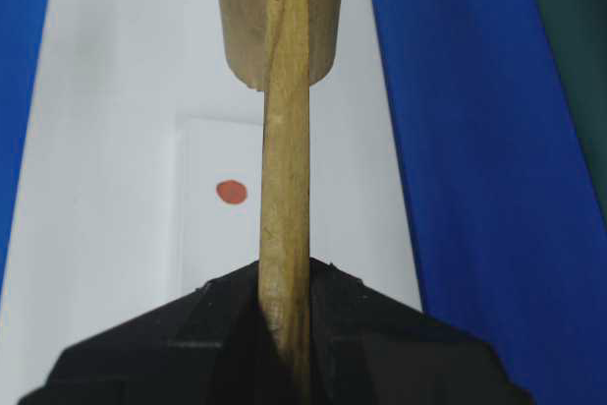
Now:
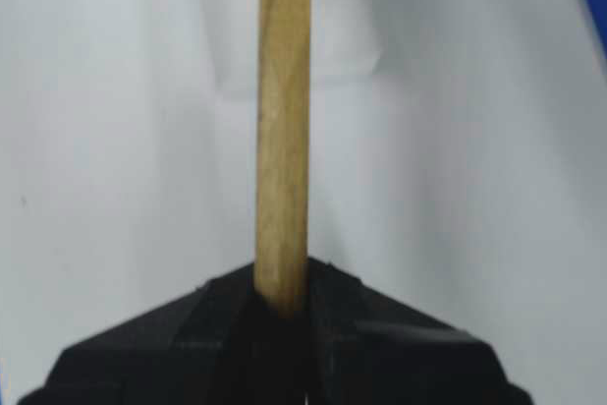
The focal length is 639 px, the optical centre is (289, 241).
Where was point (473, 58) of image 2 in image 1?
out of view
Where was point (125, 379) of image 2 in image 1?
on the gripper
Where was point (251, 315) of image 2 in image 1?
on the gripper
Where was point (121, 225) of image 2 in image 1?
out of view
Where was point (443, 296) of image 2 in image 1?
out of view
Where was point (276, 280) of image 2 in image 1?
moved
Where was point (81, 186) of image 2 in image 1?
out of view
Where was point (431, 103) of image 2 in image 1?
out of view
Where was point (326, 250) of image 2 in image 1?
out of view
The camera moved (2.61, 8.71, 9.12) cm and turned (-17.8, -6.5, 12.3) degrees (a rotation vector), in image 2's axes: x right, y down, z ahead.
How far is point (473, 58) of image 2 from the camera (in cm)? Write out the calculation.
Same point in image 1: out of view, so can't triangulate
Depth by eye ~ 25.4 cm
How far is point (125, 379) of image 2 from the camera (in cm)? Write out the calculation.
Same point in image 1: it moves with the camera, so can't triangulate
Depth by eye ~ 7.8 cm
